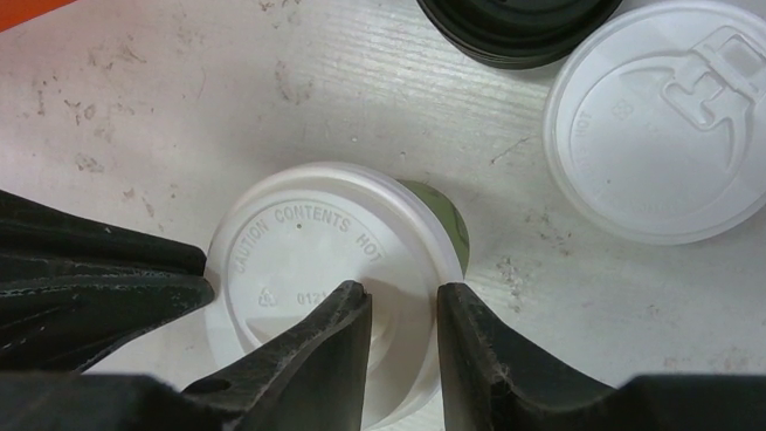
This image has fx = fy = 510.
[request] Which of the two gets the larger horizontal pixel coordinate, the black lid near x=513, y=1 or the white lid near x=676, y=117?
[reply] the white lid
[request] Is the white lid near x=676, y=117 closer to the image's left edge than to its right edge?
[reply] no
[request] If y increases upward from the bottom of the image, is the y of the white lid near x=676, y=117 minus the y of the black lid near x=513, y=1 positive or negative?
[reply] negative
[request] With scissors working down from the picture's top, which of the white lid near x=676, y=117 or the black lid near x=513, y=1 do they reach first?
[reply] the black lid
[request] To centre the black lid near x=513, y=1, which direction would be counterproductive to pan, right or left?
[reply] left
